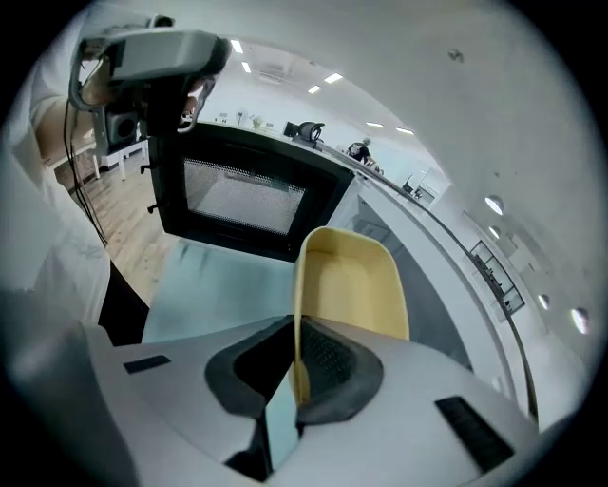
What's the depth of the surface at (287, 161) in this frame?
A. 29.0 cm
B. 18.2 cm
Answer:
B.
Which would the camera see as farther away: the surface at (275, 150) or the surface at (311, 220)?
A. the surface at (275, 150)
B. the surface at (311, 220)
Answer:
B.
Depth of the surface at (305, 195) from the viewer?
A. 33.0 cm
B. 23.3 cm
Answer:
B.
Determine the distance from the surface at (190, 167) to the surface at (305, 195).
A. 20.9 cm
B. 80.1 cm
C. 40.9 cm
Answer:
A.
What distance is the surface at (190, 167) from the camera at?
A. 19.4 cm
B. 38.9 cm
Answer:
A.
Estimate the real-world distance between the surface at (275, 150) and the surface at (308, 208).
A. 5.8 cm
B. 45.9 cm
C. 11.6 cm
D. 23.1 cm
Answer:
C.
Which of these two is further from the camera: the surface at (330, 159), the surface at (308, 208)?
A. the surface at (308, 208)
B. the surface at (330, 159)
Answer:
A.
